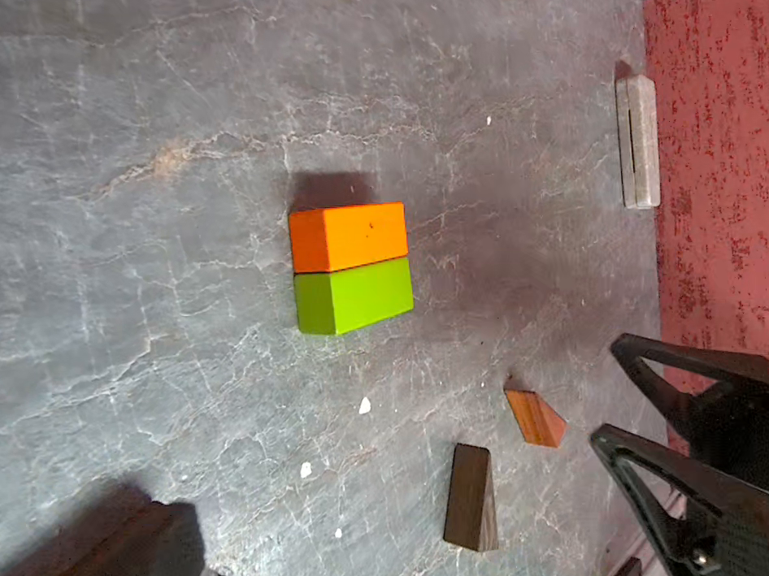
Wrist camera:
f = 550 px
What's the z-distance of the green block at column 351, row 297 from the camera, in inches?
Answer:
11.2
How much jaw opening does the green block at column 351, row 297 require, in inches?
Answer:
1.1
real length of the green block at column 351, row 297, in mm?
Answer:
65
